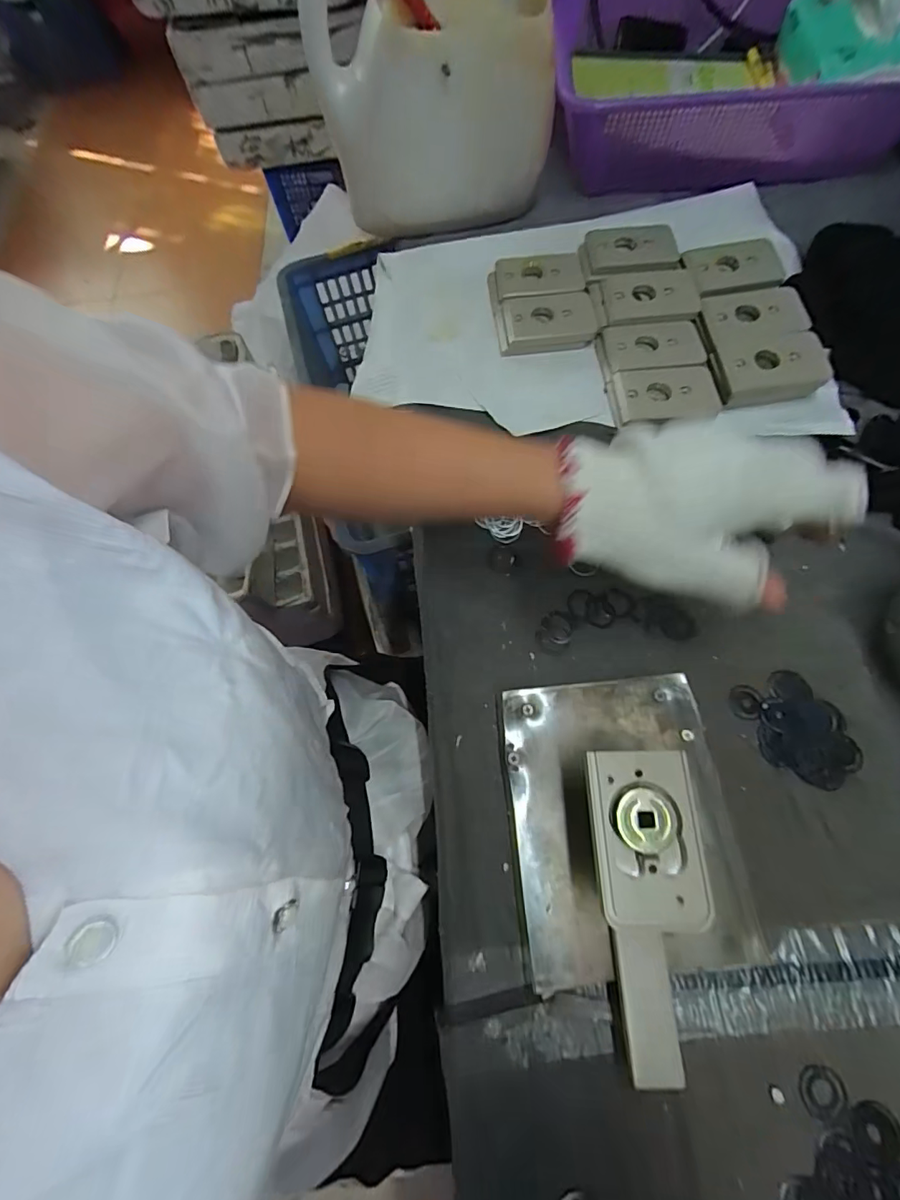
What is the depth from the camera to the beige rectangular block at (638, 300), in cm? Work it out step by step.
Edges: (591, 297), (696, 288)
Real size across the line of sight: about 9.1 cm
Size in the image = sqrt((696 - 591)^2 + (297 - 288)^2) = 105 px
Focal length: about 490 px
Depth = focal length * real size / size in the image = 490 * 9.1 / 105 = 42.5 cm
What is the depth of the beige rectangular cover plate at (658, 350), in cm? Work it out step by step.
Edges: (598, 351), (702, 342)
Real size across the line of sight: about 8.9 cm
Size in the image = sqrt((702 - 598)^2 + (351 - 342)^2) = 104 px
Depth = focal length * real size / size in the image = 490 * 8.9 / 104 = 41.9 cm
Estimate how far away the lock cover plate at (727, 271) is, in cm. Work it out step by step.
Edges: (690, 274), (780, 260)
Real size across the line of sight: about 8.0 cm
Size in the image = sqrt((780 - 690)^2 + (274 - 260)^2) = 91 px
Depth = focal length * real size / size in the image = 490 * 8.0 / 91 = 43.1 cm
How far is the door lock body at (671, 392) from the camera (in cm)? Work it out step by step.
Edges: (609, 400), (717, 389)
Real size across the line of sight: about 8.9 cm
Size in the image = sqrt((717 - 609)^2 + (400 - 389)^2) = 109 px
Depth = focal length * real size / size in the image = 490 * 8.9 / 109 = 40.0 cm
